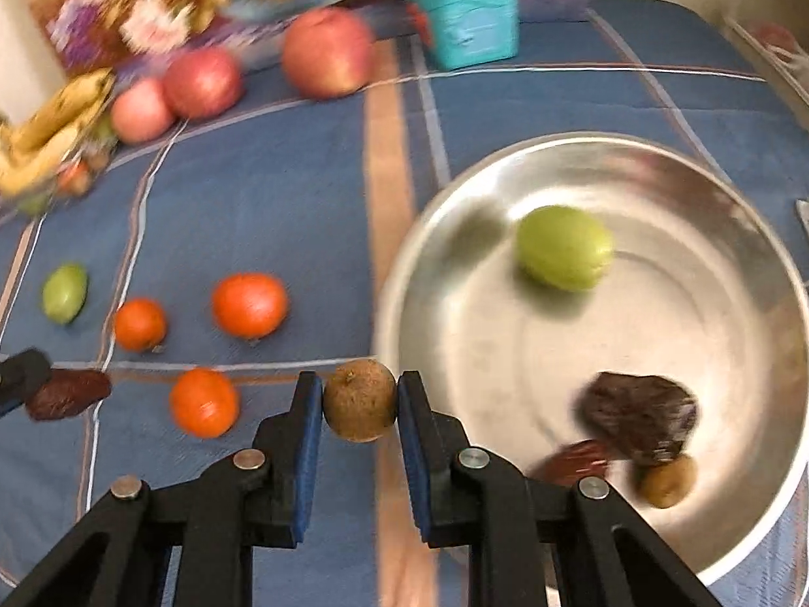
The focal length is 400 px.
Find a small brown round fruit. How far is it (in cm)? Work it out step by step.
Location: (360, 402)
Edge pixels: (359, 359), (359, 442)
Span in pixels = 442 − 359 = 83 px
True span ≈ 2.6 cm
Distance = focal length × true span ÷ span in pixels = 400 × 2.6 ÷ 83 = 12.5 cm
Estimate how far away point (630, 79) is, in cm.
24.2
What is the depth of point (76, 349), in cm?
25.5
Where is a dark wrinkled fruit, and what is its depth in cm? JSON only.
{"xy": [641, 420], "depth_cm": 12.4}
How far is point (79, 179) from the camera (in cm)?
34.3
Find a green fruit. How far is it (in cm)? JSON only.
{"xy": [564, 247], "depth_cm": 16.2}
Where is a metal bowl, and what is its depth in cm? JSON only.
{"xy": [488, 170], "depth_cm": 19.4}
